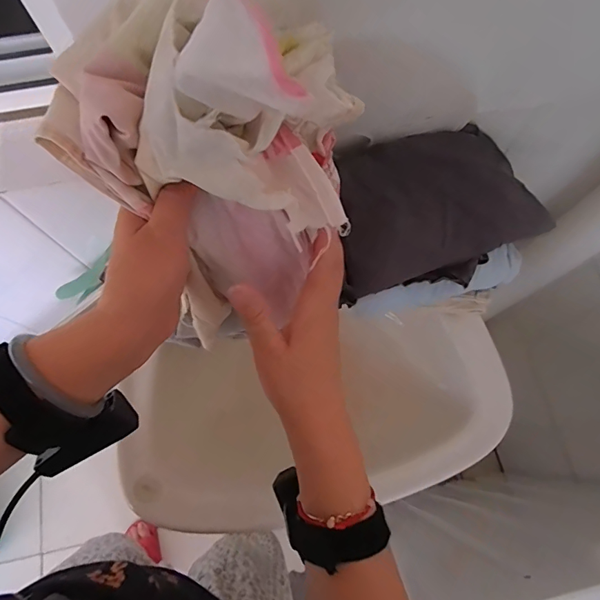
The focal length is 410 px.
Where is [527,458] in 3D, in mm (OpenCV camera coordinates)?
(594, 414, 1079)

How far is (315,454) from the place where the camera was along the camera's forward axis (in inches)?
10.99

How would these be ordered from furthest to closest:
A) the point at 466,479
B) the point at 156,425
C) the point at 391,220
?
the point at 466,479 → the point at 156,425 → the point at 391,220

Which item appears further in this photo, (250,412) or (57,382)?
(250,412)

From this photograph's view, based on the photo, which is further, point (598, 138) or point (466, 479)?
point (466, 479)

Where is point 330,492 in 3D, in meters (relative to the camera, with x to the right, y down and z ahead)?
(0.020, 0.128, 0.274)

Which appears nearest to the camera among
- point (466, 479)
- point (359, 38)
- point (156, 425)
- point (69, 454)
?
point (69, 454)

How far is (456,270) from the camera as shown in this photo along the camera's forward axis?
0.459 m

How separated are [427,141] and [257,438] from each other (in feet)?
1.288

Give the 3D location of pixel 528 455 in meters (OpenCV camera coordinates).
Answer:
(0.593, 0.403, 1.069)

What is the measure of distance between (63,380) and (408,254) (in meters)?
0.330

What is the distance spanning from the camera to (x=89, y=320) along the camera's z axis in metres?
0.264

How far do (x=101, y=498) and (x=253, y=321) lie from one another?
1125mm

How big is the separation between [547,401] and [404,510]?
440 mm

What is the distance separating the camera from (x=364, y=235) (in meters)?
0.440

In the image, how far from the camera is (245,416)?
51.0 centimetres

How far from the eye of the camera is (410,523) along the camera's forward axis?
85.9 centimetres

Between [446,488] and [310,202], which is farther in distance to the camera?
[446,488]

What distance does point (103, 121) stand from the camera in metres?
0.207

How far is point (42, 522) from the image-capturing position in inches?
41.88

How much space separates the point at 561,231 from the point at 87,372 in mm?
666

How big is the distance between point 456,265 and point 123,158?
357 millimetres

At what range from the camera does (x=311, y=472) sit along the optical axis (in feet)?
0.918
